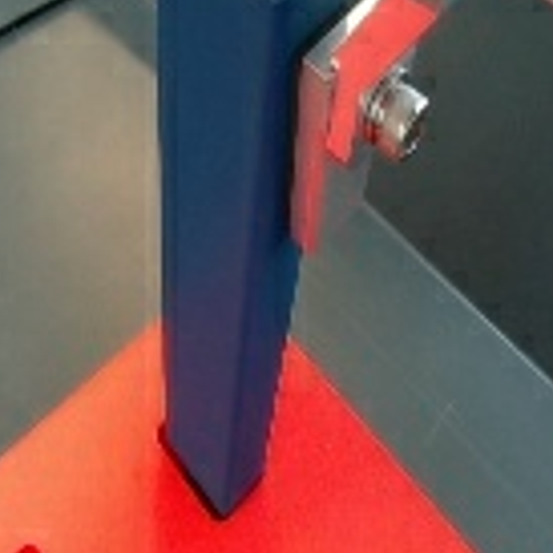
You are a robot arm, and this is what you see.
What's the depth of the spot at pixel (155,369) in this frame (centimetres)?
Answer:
23.8 centimetres
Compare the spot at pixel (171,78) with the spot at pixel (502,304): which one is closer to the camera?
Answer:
The spot at pixel (171,78)
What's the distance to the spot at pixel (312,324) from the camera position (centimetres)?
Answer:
31.9 centimetres
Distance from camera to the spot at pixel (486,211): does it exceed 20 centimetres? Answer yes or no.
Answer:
Yes
